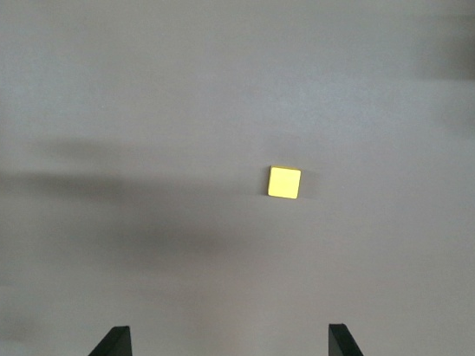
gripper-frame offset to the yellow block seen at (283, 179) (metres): 0.068 to the right, 0.062 up, 0.415 forward
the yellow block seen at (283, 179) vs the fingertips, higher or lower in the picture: higher
